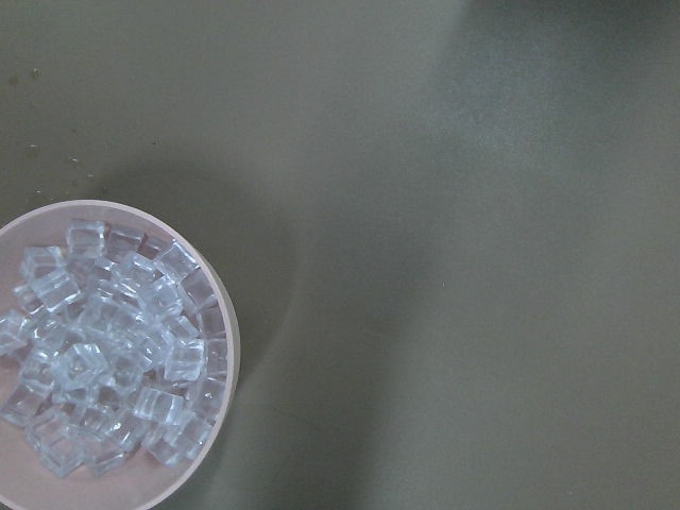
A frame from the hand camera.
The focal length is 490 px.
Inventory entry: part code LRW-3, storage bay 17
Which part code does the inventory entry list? The entry lists part code LRW-3.
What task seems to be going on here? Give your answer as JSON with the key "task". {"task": "unclear, possibly handling or scooping clear ice-like cubes from a round container"}
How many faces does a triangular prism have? Five faces
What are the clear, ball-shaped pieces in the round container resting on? They're cubes, not balls; the container's pink inside.
distance from camera to the ice at x=107, y=362? Tell me briefly. Close to 337 mm.
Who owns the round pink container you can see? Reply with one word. Unknown
The spot at pixel x=338, y=226 — depth? Answer in a sentence. I'd estimate 388 mm.
